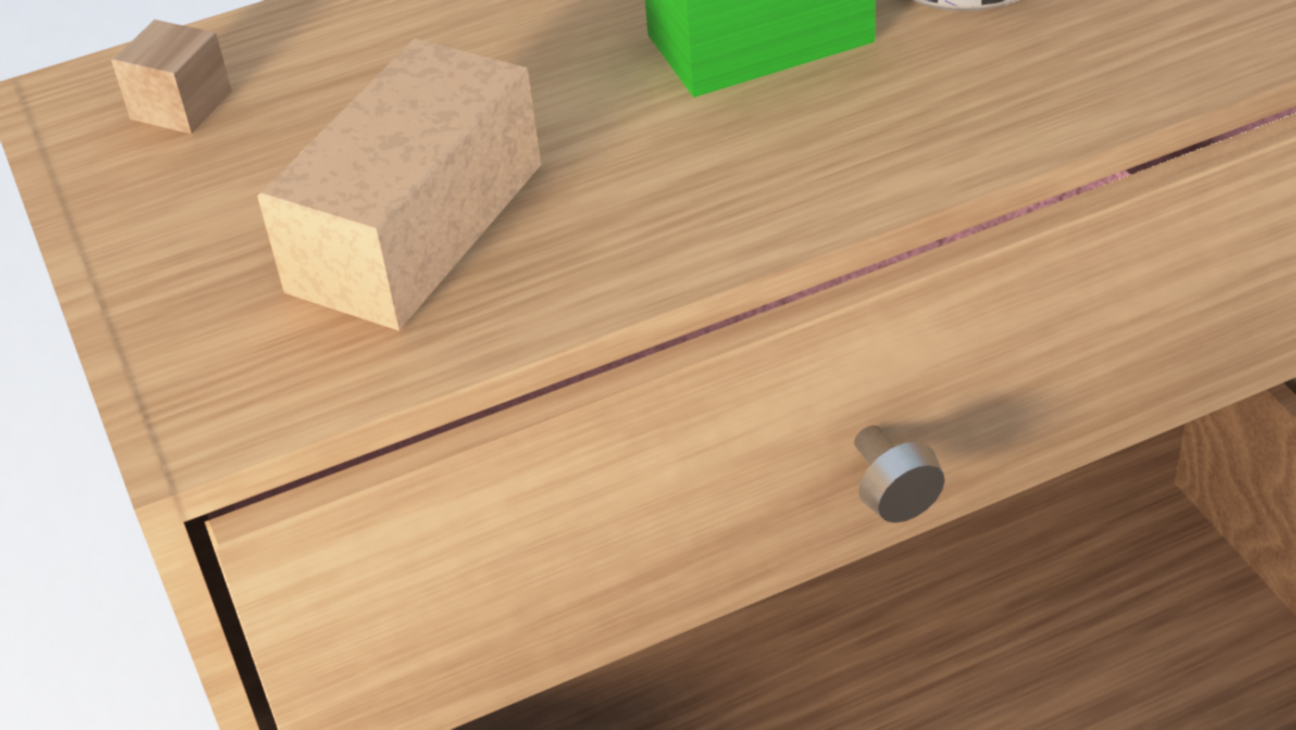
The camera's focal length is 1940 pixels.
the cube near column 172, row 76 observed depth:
630mm
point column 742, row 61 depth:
639mm
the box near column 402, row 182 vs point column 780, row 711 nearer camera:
The box near column 402, row 182
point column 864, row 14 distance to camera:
646mm
